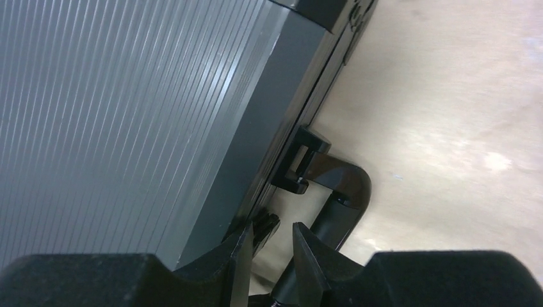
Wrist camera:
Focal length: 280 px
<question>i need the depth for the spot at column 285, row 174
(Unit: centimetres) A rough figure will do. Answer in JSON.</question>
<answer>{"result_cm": 15}</answer>
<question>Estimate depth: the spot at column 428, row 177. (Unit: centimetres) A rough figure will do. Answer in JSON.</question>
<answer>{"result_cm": 18}</answer>
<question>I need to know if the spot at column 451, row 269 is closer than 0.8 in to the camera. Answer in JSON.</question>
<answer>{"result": false}</answer>
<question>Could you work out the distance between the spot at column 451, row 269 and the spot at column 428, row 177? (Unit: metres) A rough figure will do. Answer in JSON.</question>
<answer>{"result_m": 0.16}</answer>
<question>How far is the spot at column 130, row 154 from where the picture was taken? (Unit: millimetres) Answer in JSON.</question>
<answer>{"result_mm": 123}</answer>
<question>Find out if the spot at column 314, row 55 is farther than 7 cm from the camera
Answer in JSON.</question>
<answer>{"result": true}</answer>
